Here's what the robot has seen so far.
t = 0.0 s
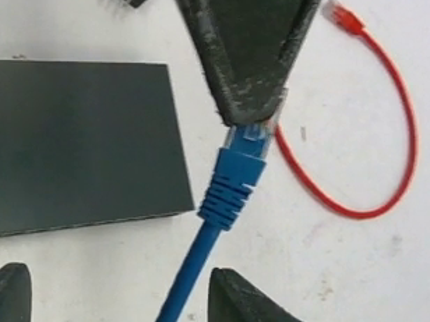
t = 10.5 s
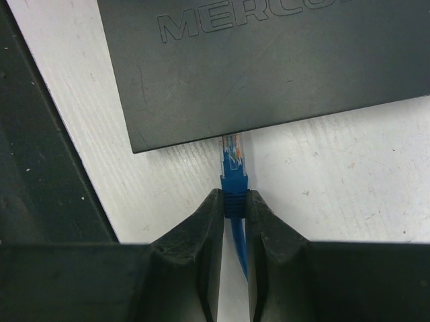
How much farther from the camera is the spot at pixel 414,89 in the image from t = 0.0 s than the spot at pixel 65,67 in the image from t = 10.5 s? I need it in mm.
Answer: 450mm
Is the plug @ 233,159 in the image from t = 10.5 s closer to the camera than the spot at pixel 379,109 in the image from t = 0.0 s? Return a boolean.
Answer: True
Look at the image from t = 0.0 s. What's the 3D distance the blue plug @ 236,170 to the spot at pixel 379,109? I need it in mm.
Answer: 430mm
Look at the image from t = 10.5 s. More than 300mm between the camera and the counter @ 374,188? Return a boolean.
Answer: False
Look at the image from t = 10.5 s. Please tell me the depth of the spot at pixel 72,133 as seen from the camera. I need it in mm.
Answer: 166mm
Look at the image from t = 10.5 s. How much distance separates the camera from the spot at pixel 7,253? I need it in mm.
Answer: 35mm
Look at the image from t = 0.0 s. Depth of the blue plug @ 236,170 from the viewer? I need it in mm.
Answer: 170mm
